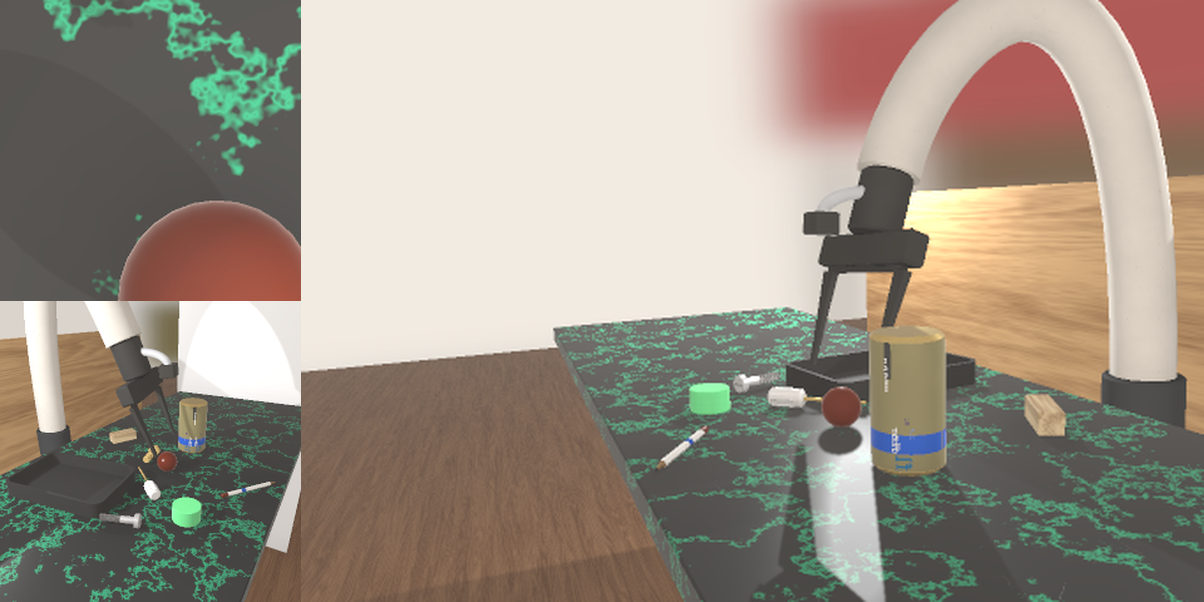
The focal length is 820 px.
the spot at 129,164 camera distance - 20.7 cm
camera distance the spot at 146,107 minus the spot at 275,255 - 4.5 cm
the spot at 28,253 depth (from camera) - 20.8 cm
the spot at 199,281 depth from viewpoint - 15.8 cm
